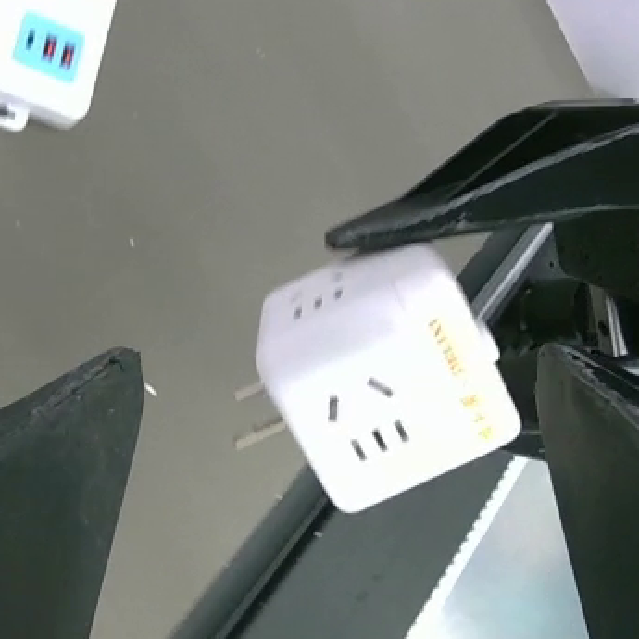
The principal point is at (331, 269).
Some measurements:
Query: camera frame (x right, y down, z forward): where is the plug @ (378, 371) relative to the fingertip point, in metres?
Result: (0.011, 0.007, 0.036)
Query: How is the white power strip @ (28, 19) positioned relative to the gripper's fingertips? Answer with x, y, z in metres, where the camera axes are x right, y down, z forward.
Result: (-0.163, -0.153, 0.236)
